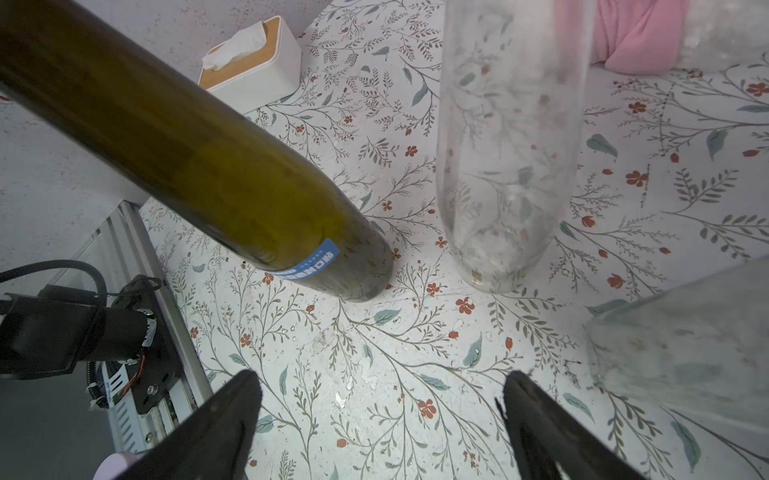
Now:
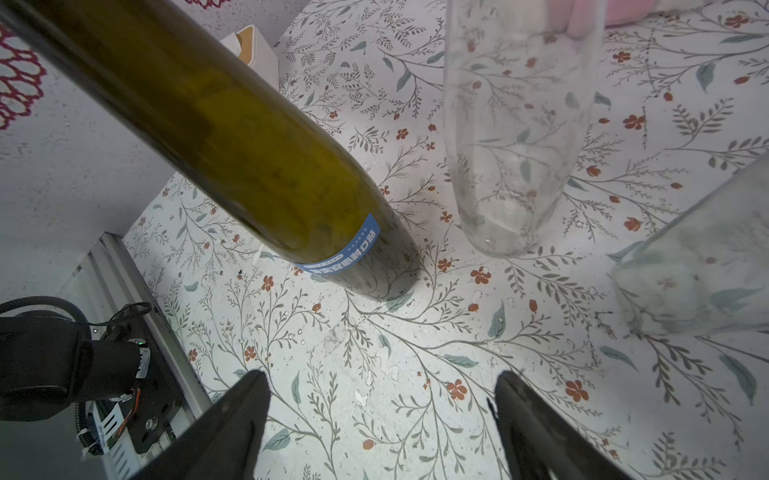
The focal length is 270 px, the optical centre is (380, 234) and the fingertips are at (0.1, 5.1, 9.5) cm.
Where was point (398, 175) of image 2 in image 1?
[402, 192]
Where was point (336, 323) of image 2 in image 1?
[326, 326]
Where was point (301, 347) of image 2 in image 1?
[292, 343]
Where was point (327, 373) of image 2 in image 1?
[312, 372]
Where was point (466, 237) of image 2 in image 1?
[456, 265]
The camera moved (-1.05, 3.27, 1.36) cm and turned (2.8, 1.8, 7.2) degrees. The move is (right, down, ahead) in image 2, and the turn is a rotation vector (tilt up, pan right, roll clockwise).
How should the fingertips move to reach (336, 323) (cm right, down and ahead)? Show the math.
In image 1: (326, 326)
Lens distortion: small
With the camera's turn undone = (326, 326) rotated by (-2.8, -1.8, -7.2) degrees = (329, 348)
Parallax in y = 348 − 323 = 25 px
Pixels from centre = 348 − 234 = 114 px
Depth = (focal length × move down − pixels from centre × move ahead) / parallax = (270 × 3.27 − 114 × 1.36) / 25 = (882.9 − 155.04) / 25 = 727.86 / 25 = 29.1 cm
Right of the camera ≈ -4.8 cm
Down from the camera ≈ 8.9 cm
Offset = (right, down, depth) − fingertips = (-4.8, 8.9, 29.1) − (0.1, 5.1, 9.5) = (-4.9, 3.8, 19.6) cm
Between the fingers? no
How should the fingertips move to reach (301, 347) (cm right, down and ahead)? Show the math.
In image 1: (292, 343)
Lens distortion: small
With the camera's turn undone = (292, 343) rotated by (-2.8, -1.8, -7.2) degrees = (296, 371)
Parallax in y = 371 − 347 = 24 px
Pixels from centre = 371 − 234 = 137 px
Depth = (focal length × move down − pixels from centre × move ahead) / parallax = (270 × 3.27 − 137 × 1.36) / 24 = (882.9 − 186.32) / 24 = 696.58 / 24 = 29.0 cm
Right of the camera ≈ -8.6 cm
Down from the camera ≈ 11.3 cm
Offset = (right, down, depth) − fingertips = (-8.6, 11.3, 29.0) − (0.1, 5.1, 9.5) = (-8.7, 6.2, 19.5) cm
Between the fingers? no
